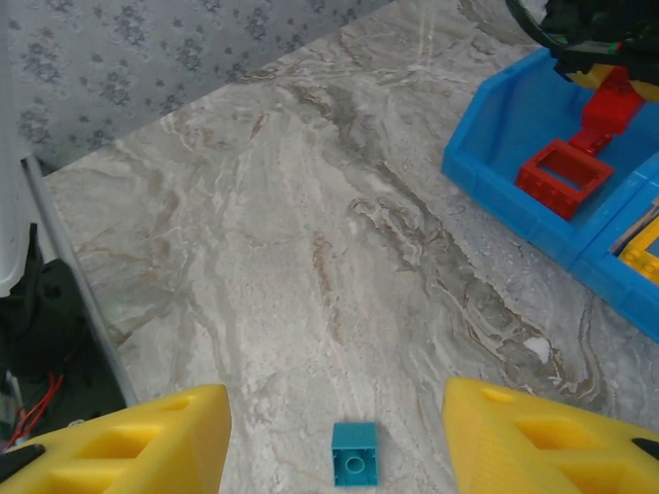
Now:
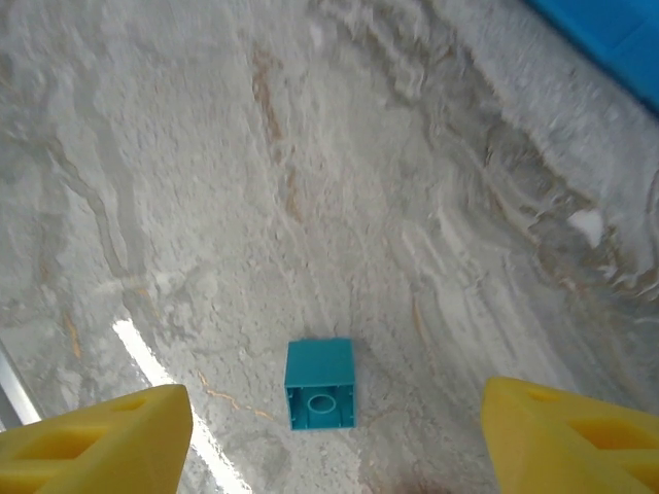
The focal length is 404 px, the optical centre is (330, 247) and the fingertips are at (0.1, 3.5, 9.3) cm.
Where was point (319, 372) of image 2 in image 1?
[353, 439]
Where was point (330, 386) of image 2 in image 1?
[360, 449]
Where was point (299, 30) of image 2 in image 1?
[342, 224]
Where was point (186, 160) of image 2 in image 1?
[270, 304]
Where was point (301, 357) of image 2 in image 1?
[341, 432]
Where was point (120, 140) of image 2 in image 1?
[230, 291]
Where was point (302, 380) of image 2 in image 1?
[342, 444]
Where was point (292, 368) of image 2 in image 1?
[336, 438]
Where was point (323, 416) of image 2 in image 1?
[356, 475]
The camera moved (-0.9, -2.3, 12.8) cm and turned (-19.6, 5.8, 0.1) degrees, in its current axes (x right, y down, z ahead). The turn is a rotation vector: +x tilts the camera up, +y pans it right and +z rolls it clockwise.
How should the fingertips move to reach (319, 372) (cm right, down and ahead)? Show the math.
Match in image 1: (353, 439)
Lens distortion: small
Corrected for the turn = (353, 439) rotated by (19.6, -5.8, -0.1) degrees = (312, 288)
Parallax in y = 288 - 372 = -84 px
Pixels from centre = 288 - 247 = 41 px
Depth = (focal length × move down - pixels from centre × move ahead) / parallax = (404 × (-2.3) - 41 × 12.8) / (-84) = (-929.2 - 524.8) / (-84) = -1454 / (-84) = 17.3 cm
Right of the camera = (x - centre x) × depth / focal length = (319 - 330) × 17.3 / 404 = -0.5 cm
Down from the camera = (y - centre y) × depth / focal length = (372 - 247) × 17.3 / 404 = 5.4 cm
Offset = (right, down, depth) - fingertips = (-0.5, 5.4, 17.3) - (0.1, 3.5, 9.3) = (-0.6, 1.9, 8.0) cm
Between the fingers? no
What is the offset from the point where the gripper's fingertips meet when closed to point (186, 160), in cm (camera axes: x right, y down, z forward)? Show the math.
Match in image 1: (270, 304)
Lens distortion: small
Corrected for the turn = (270, 304) rotated by (19.6, -5.8, -0.1) degrees = (226, 164)
Parallax in x = 226 - 186 = 40 px
Pixels from centre = 226 - 330 = -104 px
Depth = (focal length × move right - pixels from centre × move ahead) / parallax = (404 × (-0.9) - (-104) × 12.8) / 40 = (-363.6 - (-1331.2)) / 40 = 967.6 / 40 = 24.2 cm
Right of the camera ≈ -8.7 cm
Down from the camera ≈ -5.3 cm
Offset = (right, down, depth) - fingertips = (-8.7, -5.3, 24.2) - (0.1, 3.5, 9.3) = (-8.8, -8.8, 14.9) cm
Between the fingers? no
